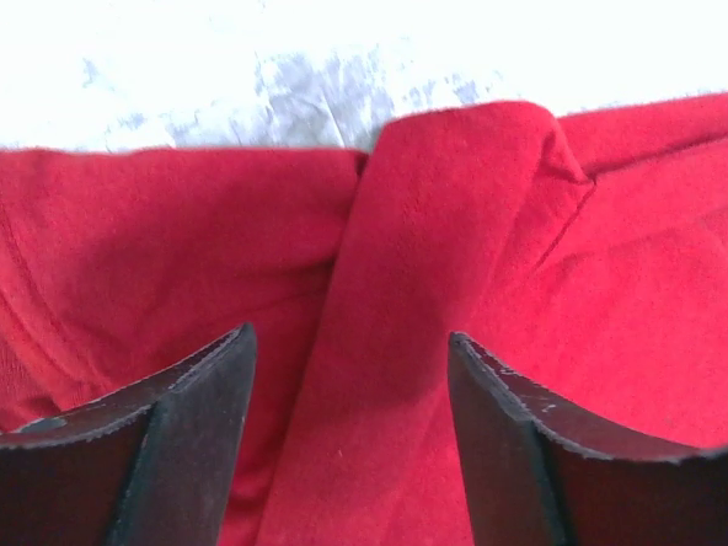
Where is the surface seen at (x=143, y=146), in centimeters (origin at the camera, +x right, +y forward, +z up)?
(-6.9, 15.1, 3.9)

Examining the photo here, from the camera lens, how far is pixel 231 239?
0.493 ft

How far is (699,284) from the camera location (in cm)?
24.7

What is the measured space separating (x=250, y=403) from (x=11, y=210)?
0.090m

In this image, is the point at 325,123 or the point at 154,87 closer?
the point at 154,87

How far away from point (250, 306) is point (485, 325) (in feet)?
0.316

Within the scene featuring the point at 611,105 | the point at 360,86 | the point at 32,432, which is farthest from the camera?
the point at 611,105

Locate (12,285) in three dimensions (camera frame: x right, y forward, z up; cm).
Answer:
(-9.4, 12.8, -0.3)

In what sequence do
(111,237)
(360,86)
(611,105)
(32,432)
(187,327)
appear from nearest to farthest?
(32,432) < (111,237) < (187,327) < (360,86) < (611,105)

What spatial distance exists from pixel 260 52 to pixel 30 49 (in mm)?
66

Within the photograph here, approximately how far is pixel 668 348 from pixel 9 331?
281 millimetres

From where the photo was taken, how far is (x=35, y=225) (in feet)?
0.408

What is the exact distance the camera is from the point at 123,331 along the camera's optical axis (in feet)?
0.469

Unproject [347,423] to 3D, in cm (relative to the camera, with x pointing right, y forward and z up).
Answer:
(-0.6, 16.5, -5.2)

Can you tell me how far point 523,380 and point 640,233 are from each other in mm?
145

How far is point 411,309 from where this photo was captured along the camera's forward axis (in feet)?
0.537

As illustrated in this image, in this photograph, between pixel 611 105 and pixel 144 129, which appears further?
pixel 611 105

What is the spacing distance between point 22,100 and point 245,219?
0.231 feet

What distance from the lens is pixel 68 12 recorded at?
141 millimetres

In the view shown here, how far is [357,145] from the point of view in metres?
0.177

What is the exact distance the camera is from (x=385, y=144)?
0.164m

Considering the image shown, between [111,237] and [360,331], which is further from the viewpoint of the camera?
[360,331]

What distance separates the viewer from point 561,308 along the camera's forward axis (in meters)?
0.214
